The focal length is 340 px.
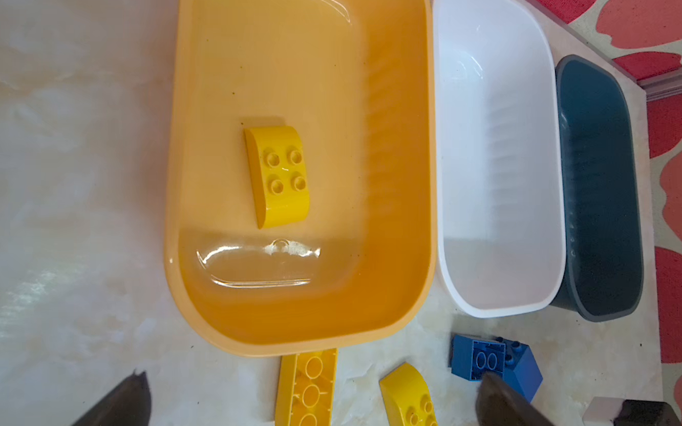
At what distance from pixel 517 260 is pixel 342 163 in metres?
0.20

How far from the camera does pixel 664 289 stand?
0.66 meters

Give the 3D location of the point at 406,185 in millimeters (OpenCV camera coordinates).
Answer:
(45, -19, 245)

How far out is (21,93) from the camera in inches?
6.33

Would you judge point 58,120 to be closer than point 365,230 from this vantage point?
Yes

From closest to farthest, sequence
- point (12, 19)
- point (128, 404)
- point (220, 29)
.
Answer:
1. point (128, 404)
2. point (12, 19)
3. point (220, 29)

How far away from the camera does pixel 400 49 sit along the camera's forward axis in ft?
0.83

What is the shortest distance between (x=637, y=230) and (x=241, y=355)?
456 mm

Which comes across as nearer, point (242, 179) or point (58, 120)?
point (58, 120)

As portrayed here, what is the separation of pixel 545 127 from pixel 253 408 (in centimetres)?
33.0

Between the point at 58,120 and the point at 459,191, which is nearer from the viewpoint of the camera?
the point at 58,120

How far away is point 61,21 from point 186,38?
91 millimetres

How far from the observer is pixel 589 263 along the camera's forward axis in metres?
0.45

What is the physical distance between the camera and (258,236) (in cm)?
22.7

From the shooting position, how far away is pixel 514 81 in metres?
0.35

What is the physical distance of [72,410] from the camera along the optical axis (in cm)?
17.1

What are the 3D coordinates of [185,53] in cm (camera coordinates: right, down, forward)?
(-7.0, -6.7, 14.5)

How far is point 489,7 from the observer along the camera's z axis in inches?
11.83

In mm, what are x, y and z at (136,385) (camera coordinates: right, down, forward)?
(-53, 41, 86)

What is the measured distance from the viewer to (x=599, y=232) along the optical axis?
0.44m

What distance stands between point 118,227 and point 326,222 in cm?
13.5

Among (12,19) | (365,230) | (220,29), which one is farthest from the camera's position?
(365,230)

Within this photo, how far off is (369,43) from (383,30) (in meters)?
0.02
